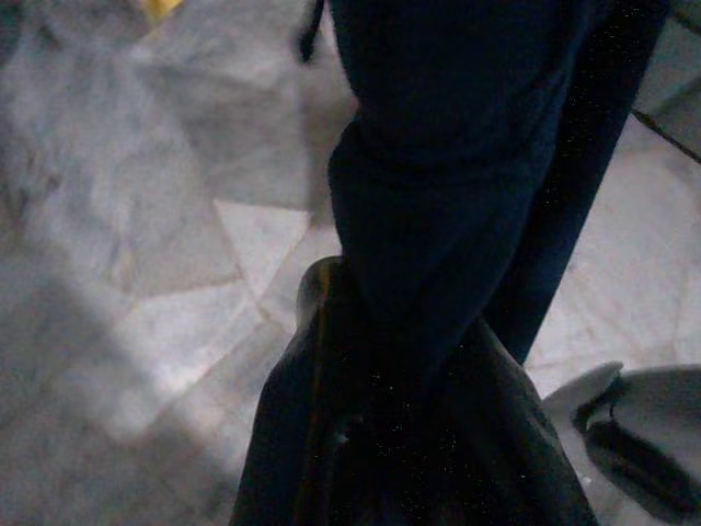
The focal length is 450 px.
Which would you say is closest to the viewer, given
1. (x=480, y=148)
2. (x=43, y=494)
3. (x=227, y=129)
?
(x=480, y=148)

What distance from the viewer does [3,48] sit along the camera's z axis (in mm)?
797

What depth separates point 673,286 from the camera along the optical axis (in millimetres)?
750

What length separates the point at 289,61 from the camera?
0.788m

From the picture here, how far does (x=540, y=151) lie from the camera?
0.199 feet

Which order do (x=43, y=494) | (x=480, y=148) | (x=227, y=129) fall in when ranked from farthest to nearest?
(x=227, y=129) → (x=43, y=494) → (x=480, y=148)

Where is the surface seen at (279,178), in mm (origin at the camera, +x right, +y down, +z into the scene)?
(-120, -137, 730)

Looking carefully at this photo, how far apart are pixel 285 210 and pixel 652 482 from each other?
574mm

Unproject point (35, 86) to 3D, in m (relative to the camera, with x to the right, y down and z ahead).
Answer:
(-0.563, -0.310, 0.776)

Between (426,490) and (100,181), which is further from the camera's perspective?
(100,181)

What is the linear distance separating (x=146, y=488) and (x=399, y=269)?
67.2 centimetres

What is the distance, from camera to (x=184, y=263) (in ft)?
2.249

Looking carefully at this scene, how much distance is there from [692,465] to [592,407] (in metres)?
0.083

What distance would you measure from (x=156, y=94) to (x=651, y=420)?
82.6cm

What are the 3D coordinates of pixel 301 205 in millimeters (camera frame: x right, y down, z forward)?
(-83, -90, 719)

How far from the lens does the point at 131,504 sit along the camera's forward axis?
58.3 centimetres

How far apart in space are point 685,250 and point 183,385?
0.866m

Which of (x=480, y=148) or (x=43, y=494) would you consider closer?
(x=480, y=148)

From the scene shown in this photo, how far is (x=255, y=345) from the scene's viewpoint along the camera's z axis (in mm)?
656

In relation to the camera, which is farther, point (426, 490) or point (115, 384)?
point (115, 384)

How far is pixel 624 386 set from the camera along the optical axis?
315mm

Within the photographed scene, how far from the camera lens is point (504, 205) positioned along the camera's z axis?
2.37 inches

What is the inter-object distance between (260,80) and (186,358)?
489 mm
